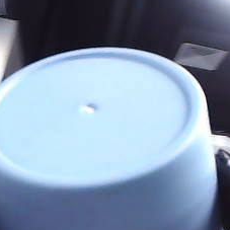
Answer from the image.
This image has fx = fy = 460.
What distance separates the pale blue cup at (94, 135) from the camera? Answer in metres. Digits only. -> 0.099
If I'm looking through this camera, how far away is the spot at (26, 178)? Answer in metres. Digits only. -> 0.093
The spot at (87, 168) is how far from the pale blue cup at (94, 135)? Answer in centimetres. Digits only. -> 0.9
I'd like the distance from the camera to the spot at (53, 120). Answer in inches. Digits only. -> 4.1
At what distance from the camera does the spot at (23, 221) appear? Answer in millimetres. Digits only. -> 97
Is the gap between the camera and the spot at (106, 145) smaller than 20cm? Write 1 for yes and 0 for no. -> 1
